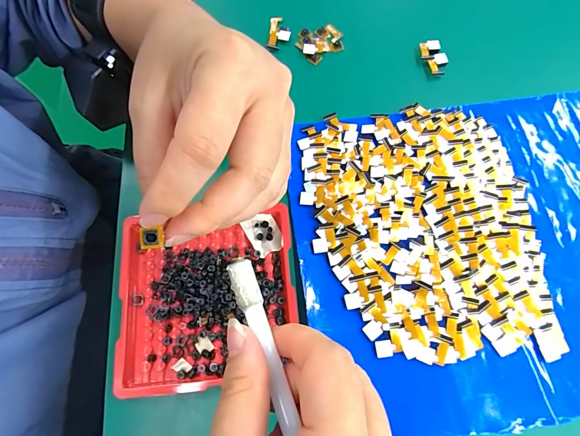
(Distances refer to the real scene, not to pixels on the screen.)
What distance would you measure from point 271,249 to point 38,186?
0.151 m

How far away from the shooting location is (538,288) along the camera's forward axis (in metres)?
0.193

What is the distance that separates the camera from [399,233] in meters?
0.206

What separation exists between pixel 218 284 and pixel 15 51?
23.0 cm

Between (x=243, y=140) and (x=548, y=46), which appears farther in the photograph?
(x=548, y=46)

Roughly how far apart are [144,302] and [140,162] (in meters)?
0.099

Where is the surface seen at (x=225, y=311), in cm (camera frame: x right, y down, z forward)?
(-3.7, 5.3, 19.1)

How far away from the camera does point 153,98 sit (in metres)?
0.136

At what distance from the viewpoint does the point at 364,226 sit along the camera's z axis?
0.676 feet

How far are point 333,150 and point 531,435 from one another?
18.8cm

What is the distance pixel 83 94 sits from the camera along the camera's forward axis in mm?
202

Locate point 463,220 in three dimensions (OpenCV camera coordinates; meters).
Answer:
(0.107, 0.001, 0.207)

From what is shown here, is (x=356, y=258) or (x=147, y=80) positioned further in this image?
(x=356, y=258)

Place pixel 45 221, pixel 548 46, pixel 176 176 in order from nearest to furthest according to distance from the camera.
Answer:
pixel 176 176 → pixel 45 221 → pixel 548 46

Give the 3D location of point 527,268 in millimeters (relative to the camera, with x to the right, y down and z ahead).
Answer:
(139, 30, 197)

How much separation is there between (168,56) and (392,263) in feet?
0.517

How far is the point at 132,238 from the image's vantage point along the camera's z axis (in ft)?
0.679

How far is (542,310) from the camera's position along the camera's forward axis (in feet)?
0.618

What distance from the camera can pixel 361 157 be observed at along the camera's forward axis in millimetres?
224

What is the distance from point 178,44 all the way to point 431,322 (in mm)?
186

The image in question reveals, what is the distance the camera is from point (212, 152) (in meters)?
0.114

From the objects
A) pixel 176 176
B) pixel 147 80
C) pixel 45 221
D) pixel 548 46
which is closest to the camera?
pixel 176 176

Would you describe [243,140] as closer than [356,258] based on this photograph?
Yes
